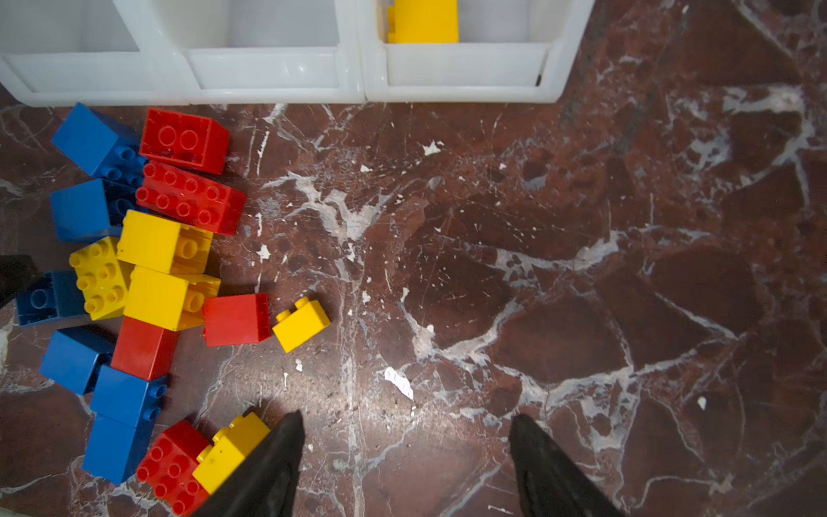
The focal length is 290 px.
[request] In the robot's wrist image, does the tool tip move up or down to aim at the yellow lego seen at 422,22?
[reply] up
[request] Align with the yellow lego seen at 422,22: left or right?
[reply] right
[request] From the tips of the fingers, how far forward along the approach axis is the yellow lego seen at 422,22? Report lengths in m.
[reply] 0.157
